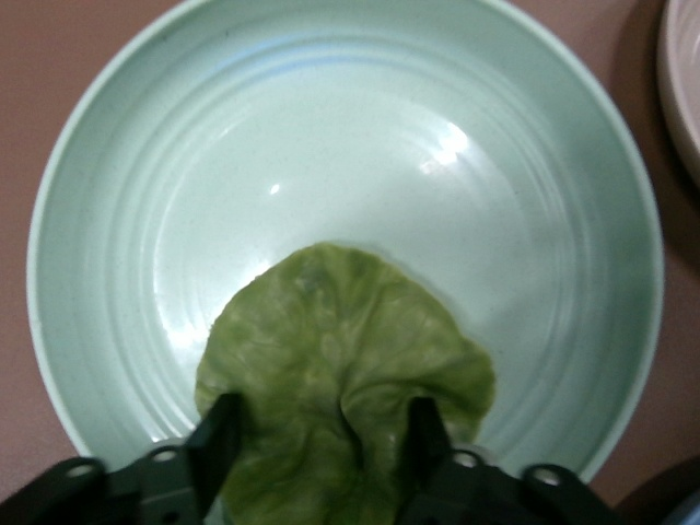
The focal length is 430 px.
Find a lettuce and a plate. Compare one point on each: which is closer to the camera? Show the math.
Lettuce: pixel (338, 329), depth ~ 14.5 cm
Plate: pixel (329, 132), depth ~ 17.2 cm
Compare the depths: 14.5 < 17.2
Closer to the camera: lettuce
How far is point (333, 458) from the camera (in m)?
0.14
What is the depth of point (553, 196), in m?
0.16
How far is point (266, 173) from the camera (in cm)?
16.9
